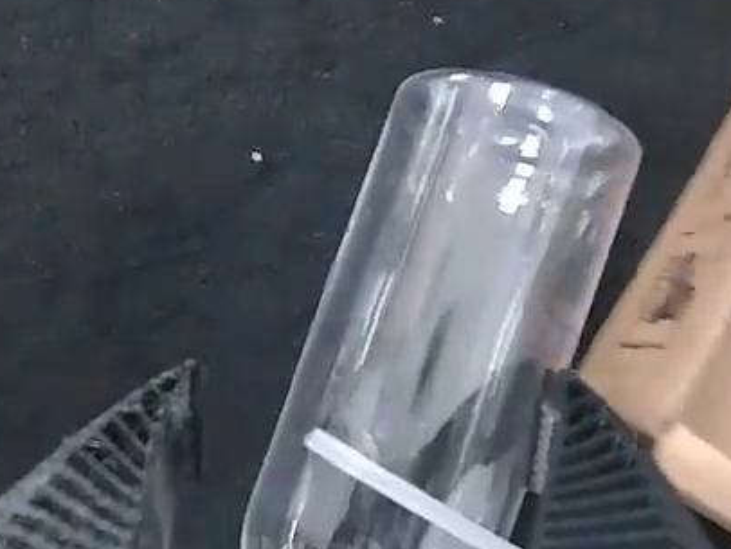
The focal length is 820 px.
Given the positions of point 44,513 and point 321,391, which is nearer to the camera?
point 44,513

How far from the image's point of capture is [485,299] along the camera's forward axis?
138 millimetres

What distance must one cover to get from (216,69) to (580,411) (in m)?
0.094

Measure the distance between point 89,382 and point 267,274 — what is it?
0.042 m

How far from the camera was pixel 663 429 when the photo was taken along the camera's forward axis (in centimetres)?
11.3

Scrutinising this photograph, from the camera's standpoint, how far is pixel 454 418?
0.442ft

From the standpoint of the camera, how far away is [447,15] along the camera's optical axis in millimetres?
164

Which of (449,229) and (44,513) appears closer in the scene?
(44,513)

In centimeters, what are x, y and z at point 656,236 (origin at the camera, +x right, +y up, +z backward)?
(5.5, 0.7, -16.3)

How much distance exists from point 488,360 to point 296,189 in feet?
0.172

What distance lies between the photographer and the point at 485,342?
0.138 metres

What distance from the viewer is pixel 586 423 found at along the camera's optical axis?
0.417 ft

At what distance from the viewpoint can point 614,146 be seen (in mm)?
146

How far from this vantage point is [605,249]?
0.149m

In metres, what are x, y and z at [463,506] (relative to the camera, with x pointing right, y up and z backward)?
(0.016, -0.037, -0.133)

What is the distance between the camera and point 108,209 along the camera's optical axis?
0.530ft

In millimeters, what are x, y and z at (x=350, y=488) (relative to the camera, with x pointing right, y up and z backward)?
(-2, -34, -131)

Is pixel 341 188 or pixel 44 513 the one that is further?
pixel 341 188

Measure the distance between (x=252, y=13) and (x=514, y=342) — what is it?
83 millimetres

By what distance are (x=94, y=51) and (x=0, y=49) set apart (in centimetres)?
2.0

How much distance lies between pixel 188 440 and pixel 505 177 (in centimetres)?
6.9
